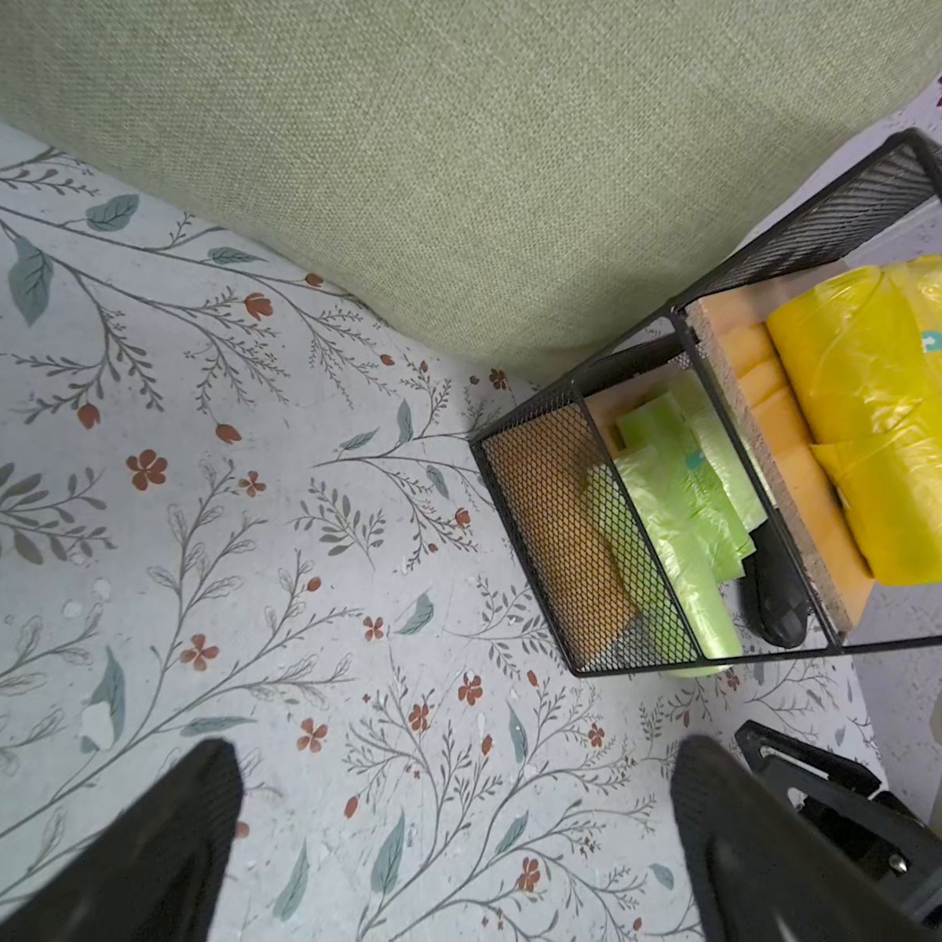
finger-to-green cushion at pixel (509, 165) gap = 20cm
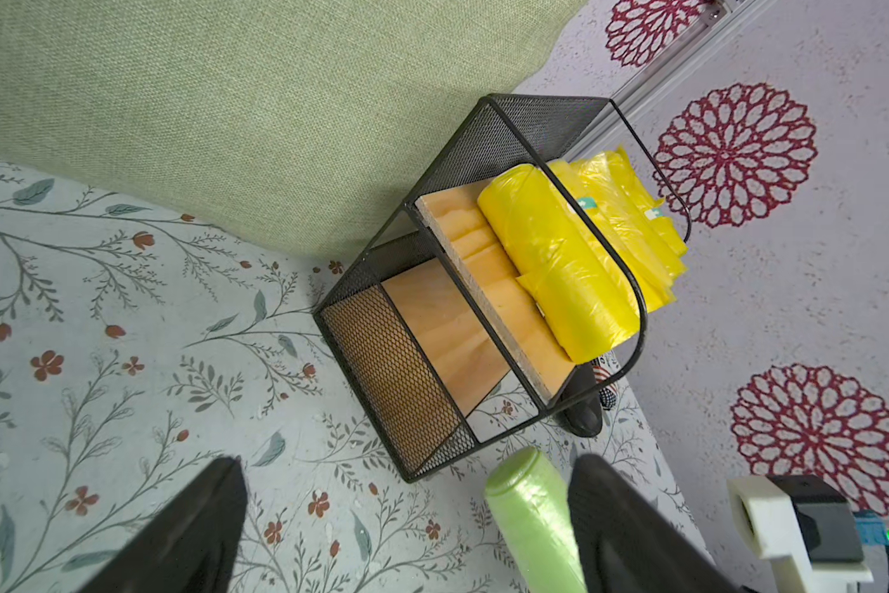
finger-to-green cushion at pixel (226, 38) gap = 23cm
